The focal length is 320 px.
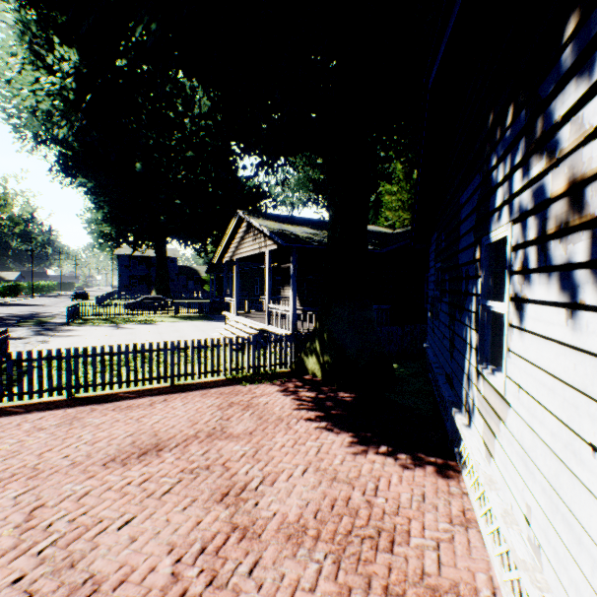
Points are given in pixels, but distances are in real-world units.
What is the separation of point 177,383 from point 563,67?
979 centimetres

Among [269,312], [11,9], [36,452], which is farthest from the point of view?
[269,312]

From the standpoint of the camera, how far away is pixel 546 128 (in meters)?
2.25

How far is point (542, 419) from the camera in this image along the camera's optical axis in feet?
7.19

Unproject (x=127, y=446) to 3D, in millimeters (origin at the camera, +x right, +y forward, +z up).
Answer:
(-3104, 5661, -2676)

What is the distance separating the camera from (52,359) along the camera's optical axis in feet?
25.7

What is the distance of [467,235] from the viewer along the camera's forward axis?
187 inches

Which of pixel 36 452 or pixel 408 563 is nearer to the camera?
pixel 408 563

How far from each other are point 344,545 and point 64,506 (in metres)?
3.65

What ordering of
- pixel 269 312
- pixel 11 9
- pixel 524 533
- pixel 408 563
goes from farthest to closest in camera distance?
pixel 269 312
pixel 11 9
pixel 408 563
pixel 524 533

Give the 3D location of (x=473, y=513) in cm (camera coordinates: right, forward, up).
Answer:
(228, 416, -281)

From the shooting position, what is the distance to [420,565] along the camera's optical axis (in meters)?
3.36

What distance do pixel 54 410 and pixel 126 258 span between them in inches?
2235

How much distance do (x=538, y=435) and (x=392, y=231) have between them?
723 inches

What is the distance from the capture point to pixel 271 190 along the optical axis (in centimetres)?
4159

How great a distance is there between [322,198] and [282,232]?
155ft

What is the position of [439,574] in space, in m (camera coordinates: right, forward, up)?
(1.45, 3.27, -2.84)

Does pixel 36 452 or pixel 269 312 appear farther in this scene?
pixel 269 312

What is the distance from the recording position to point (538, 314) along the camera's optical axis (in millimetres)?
2296

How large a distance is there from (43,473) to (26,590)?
7.46ft

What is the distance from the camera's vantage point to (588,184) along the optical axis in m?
1.73

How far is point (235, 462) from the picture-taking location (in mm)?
5226

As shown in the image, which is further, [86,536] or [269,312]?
[269,312]
